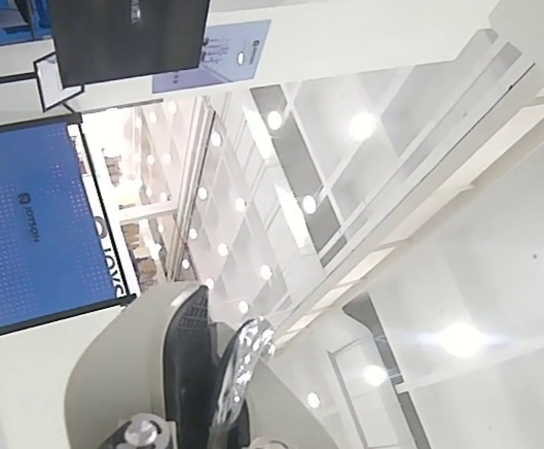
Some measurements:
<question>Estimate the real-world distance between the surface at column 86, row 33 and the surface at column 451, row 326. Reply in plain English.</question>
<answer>Straight-line distance, the surface at column 86, row 33 to the surface at column 451, row 326: 4.63 m.</answer>
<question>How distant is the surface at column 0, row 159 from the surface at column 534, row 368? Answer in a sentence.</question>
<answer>The surface at column 534, row 368 and the surface at column 0, row 159 sit about 4.62 m from each other.</answer>
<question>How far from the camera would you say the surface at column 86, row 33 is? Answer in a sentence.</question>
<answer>The surface at column 86, row 33 lies at roughly 2.19 m from the camera.</answer>
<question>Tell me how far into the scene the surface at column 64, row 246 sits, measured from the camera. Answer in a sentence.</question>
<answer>The surface at column 64, row 246 has a depth from the camera of 2.46 m.</answer>
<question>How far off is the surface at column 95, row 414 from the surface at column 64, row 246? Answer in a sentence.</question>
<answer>As the crow flies, the surface at column 64, row 246 to the surface at column 95, row 414 is 2.56 m.</answer>
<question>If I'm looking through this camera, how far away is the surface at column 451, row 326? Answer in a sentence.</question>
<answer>The surface at column 451, row 326 has a depth from the camera of 5.40 m.</answer>
